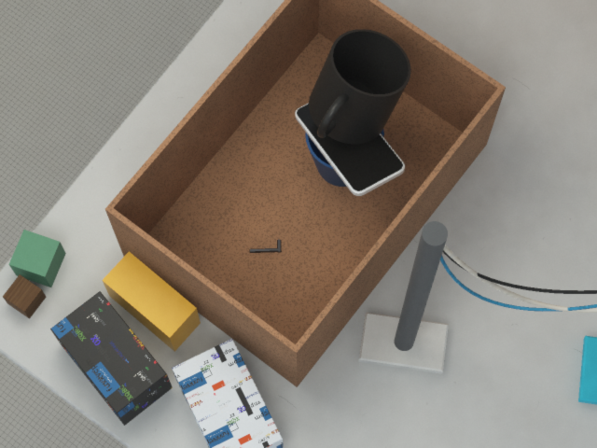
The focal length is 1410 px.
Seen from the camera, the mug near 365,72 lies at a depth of 5.3ft.
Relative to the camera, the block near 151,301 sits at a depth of 5.2ft.
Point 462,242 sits 5.5ft from the camera.
